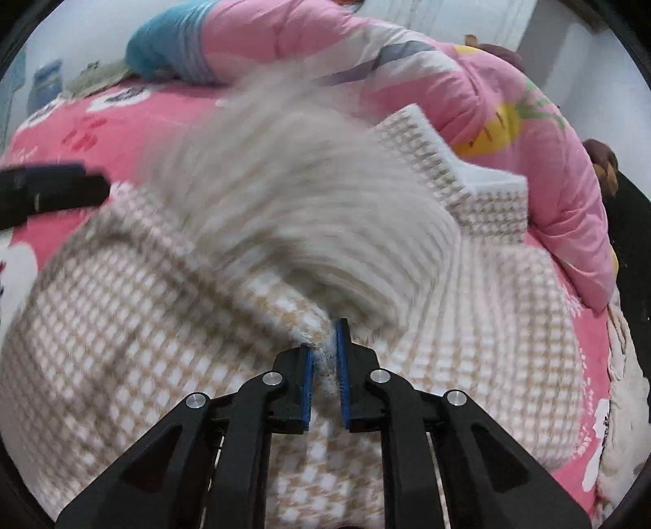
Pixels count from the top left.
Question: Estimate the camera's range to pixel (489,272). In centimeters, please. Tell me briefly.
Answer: Looks like 19.0 centimeters.

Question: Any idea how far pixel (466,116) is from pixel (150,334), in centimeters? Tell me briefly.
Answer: Around 50.1 centimeters.

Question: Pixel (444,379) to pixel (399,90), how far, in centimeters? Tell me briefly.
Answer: Estimated: 45.6 centimeters.

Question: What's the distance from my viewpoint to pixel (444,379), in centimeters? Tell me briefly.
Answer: Estimated at 12.5 centimeters.

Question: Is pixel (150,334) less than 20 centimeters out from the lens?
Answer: yep

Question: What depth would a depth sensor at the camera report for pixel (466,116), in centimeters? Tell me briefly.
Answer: Estimated at 31.8 centimeters.

